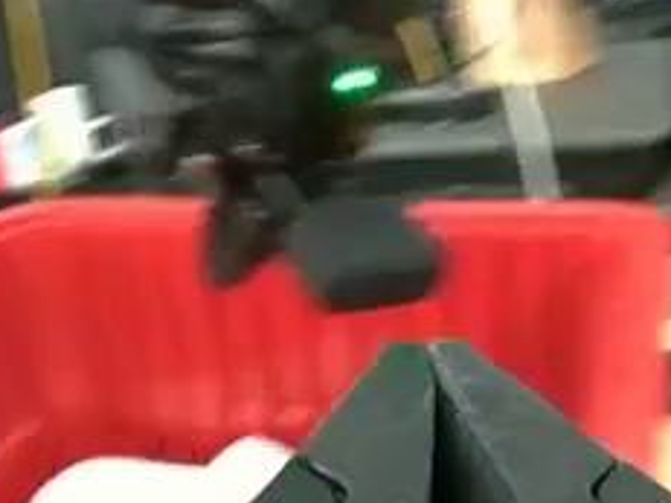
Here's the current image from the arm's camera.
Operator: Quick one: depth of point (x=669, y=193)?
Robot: About 994 millimetres.
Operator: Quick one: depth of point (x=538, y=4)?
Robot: About 1253 millimetres.
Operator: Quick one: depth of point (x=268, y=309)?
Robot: About 621 millimetres.
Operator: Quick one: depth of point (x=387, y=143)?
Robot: About 1139 millimetres.
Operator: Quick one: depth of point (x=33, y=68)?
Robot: About 4469 millimetres.
